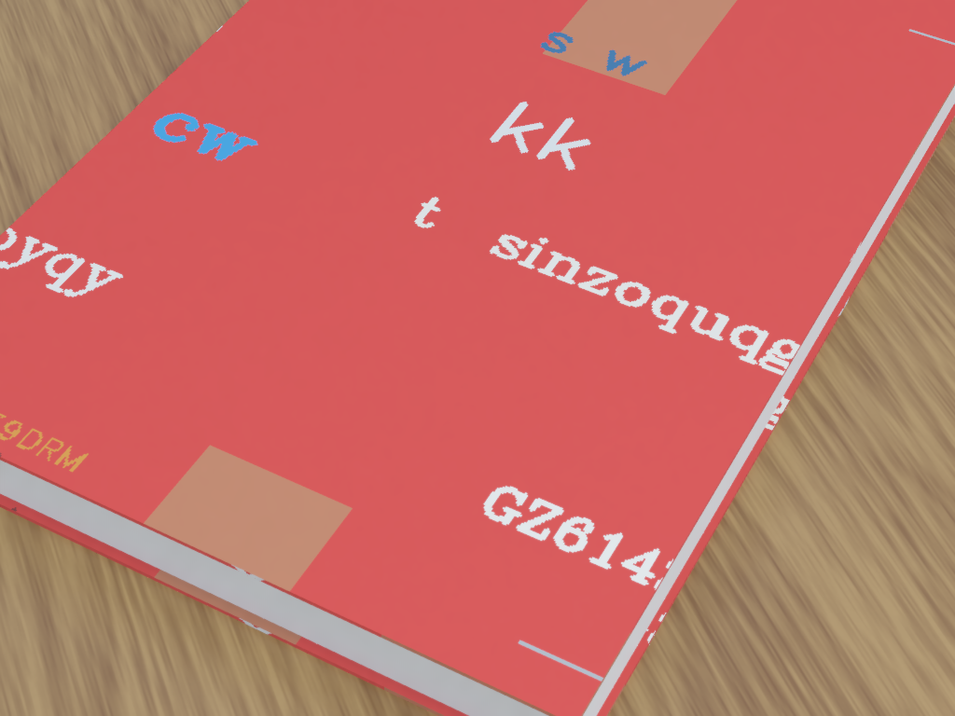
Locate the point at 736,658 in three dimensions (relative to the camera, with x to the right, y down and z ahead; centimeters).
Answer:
(4.5, 5.2, 32.4)

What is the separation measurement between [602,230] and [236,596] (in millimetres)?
106

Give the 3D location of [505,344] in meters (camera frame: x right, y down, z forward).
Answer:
(0.005, -0.003, 0.352)

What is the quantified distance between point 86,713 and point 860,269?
0.18 m

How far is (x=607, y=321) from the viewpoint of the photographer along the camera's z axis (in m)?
0.36

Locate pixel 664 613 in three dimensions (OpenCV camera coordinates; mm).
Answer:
(33, 45, 329)

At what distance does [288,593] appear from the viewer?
313 mm

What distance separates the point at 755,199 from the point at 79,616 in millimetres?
158

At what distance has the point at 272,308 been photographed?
0.36 m

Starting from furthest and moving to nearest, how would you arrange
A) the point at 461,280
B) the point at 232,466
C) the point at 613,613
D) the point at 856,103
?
the point at 856,103 > the point at 461,280 > the point at 232,466 > the point at 613,613

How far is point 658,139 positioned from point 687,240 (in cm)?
3.1

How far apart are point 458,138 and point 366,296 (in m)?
0.05

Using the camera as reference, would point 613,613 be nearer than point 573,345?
Yes

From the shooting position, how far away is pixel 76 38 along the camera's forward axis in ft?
1.45

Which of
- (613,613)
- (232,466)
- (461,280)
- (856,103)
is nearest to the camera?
(613,613)

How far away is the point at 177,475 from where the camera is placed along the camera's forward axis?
330mm

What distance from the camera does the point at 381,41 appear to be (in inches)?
16.37

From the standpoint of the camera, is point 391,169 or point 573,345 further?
point 391,169

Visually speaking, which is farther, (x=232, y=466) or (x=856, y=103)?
(x=856, y=103)

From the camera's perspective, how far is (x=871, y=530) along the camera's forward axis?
0.34m

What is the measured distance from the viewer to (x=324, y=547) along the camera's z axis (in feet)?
1.05

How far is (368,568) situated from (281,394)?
0.04 m

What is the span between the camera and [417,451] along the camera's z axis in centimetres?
33.4
